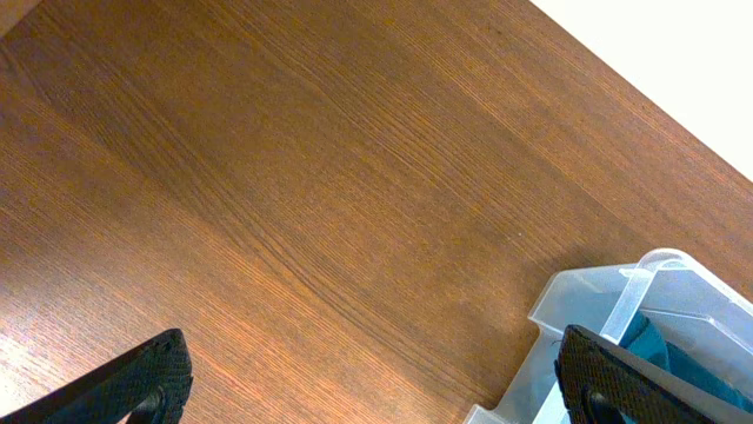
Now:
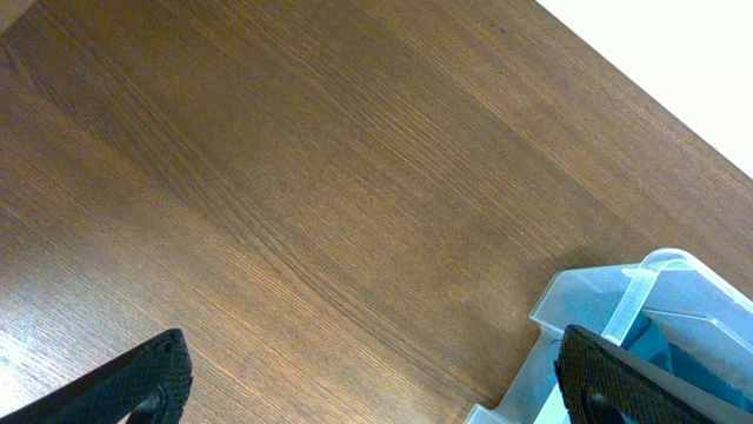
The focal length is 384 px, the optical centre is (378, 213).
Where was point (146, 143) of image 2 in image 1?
[145, 146]
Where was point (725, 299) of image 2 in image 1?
[722, 299]
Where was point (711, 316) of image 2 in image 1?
[708, 315]
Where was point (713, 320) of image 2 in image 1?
[711, 320]
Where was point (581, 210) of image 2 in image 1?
[579, 210]
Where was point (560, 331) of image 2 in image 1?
[559, 331]
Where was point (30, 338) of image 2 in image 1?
[29, 341]
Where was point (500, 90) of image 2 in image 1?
[498, 91]
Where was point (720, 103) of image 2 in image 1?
[716, 103]
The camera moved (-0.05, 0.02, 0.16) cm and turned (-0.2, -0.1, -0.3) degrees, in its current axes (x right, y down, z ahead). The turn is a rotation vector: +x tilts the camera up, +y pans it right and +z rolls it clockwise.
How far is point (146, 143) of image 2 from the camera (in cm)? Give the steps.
In image 1: (145, 146)
Lens distortion: small
Without the rotation = (145, 146) rotated by (0.2, 0.1, 0.3) degrees = (146, 143)
Disparity in x = 146 - 146 = 0 px, too small to triangulate
Depth by eye ≈ 36.2 cm
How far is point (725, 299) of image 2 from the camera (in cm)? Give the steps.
In image 1: (722, 299)
Lens distortion: small
Without the rotation = (722, 299) rotated by (0.2, 0.1, 0.3) degrees = (722, 300)
Disparity in x = 722 - 725 = -3 px, too small to triangulate
Depth by eye ≈ 28.3 cm
